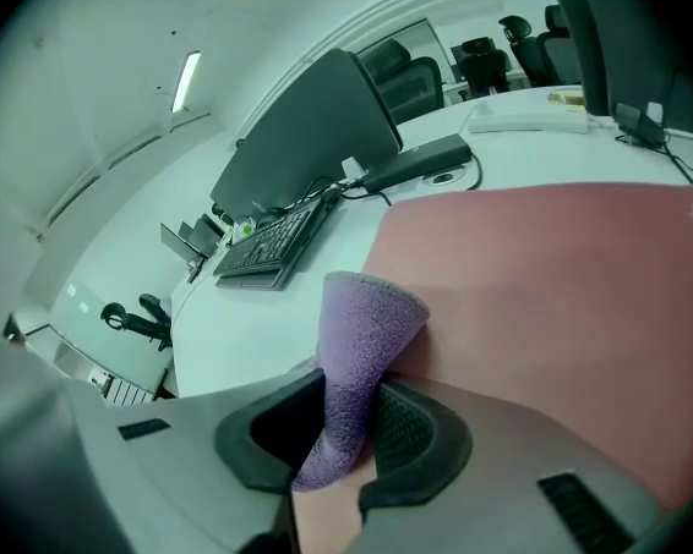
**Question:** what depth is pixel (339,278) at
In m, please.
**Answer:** ~0.099 meters

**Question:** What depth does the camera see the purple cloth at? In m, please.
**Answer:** ~0.083 meters

